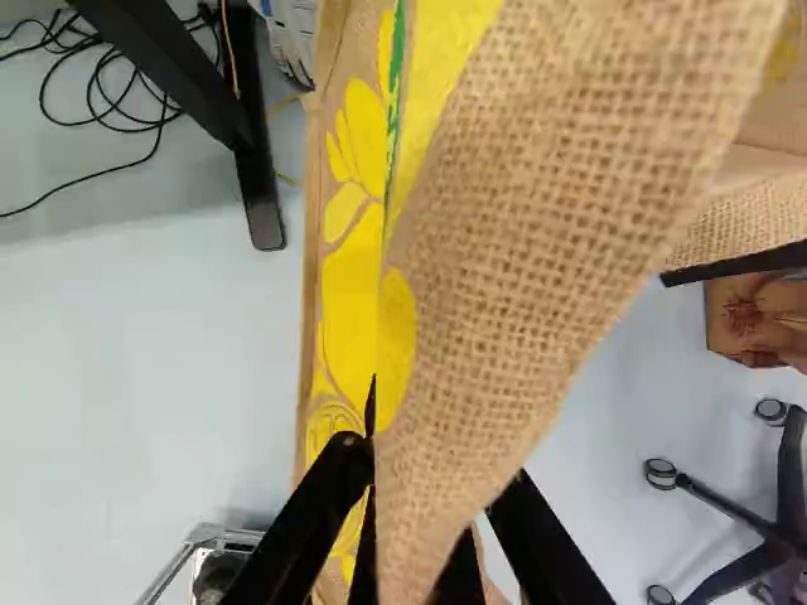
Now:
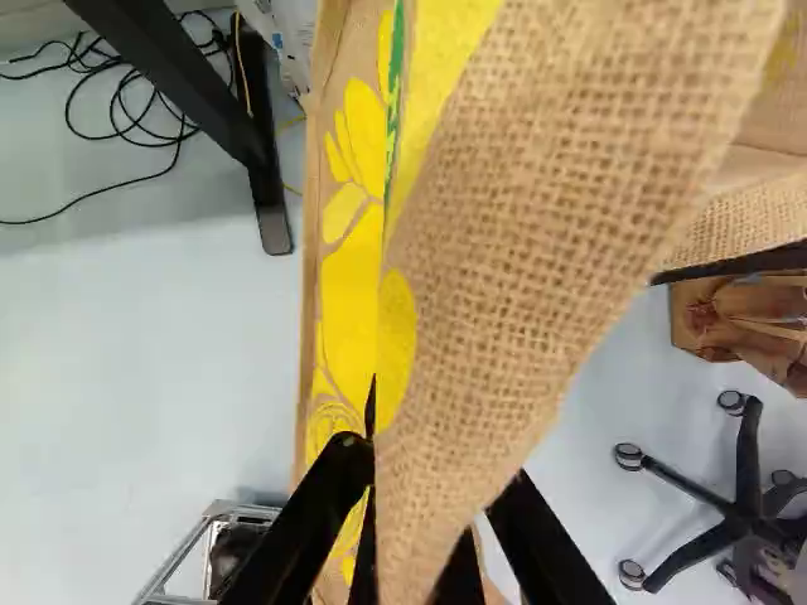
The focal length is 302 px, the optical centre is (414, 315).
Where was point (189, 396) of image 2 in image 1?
[172, 407]
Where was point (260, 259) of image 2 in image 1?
[251, 254]
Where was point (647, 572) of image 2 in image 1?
[678, 599]
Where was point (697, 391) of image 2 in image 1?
[735, 400]
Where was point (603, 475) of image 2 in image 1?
[631, 495]
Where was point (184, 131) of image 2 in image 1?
[166, 114]
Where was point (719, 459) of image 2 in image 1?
[757, 475]
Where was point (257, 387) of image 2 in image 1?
[247, 397]
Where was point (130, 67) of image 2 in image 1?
[109, 46]
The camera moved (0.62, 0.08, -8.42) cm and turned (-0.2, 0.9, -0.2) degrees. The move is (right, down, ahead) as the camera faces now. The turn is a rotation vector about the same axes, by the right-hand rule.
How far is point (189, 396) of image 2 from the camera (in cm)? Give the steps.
Same point in image 1: (172, 407)
Lens distortion: small
Corrected for the turn = (172, 407) rotated by (0.2, -0.9, 0.2) degrees = (164, 406)
Disparity in x = 164 - 189 = -25 px
Pixels from centre = 164 - 414 = -250 px
Depth = (focal length * move right - pixels from centre * move ahead) / disparity = (302 * 0.62 - (-250) * (-8.42)) / (-25) = (187.24 - 2105) / (-25) = -1917.76 / (-25) = 76.7 cm
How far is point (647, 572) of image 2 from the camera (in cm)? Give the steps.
Same point in image 1: (678, 599)
Lens distortion: too large to triangulate
Depth: about 91.7 cm
